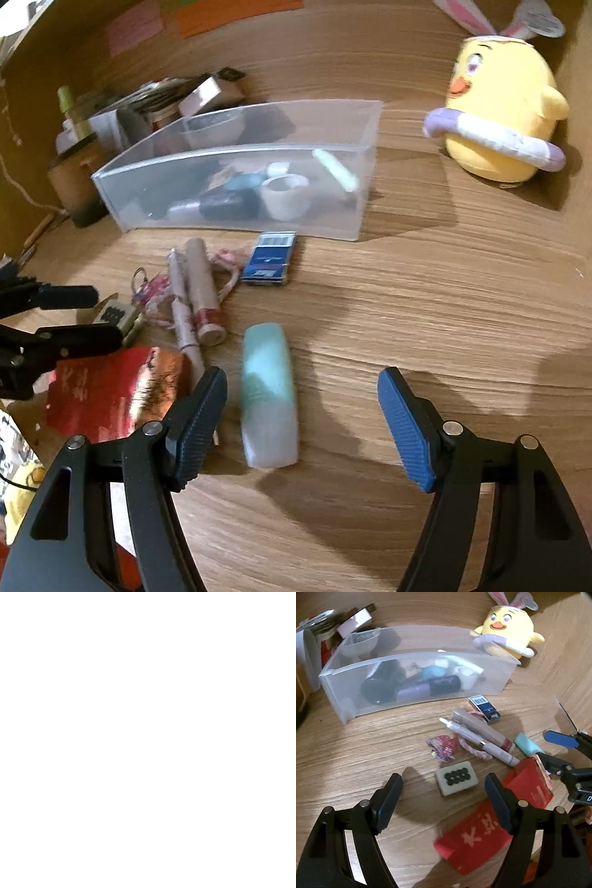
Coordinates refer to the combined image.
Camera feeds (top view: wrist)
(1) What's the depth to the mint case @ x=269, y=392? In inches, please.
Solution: It's roughly 4.6 inches from the lens.
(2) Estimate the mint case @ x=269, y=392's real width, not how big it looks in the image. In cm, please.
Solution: Close to 2.5 centimetres.
